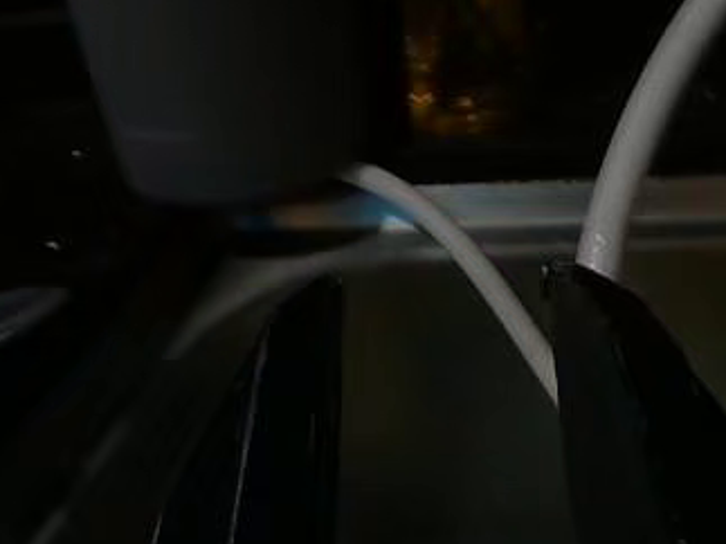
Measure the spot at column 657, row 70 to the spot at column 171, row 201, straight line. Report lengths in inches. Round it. 8 in
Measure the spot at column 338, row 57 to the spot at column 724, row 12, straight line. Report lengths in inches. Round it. 6 in
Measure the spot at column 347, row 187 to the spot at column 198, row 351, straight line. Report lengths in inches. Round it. 4 in
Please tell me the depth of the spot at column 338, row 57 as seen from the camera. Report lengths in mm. 354 mm
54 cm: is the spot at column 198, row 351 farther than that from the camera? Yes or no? no
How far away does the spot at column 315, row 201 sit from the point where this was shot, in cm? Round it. 37 cm
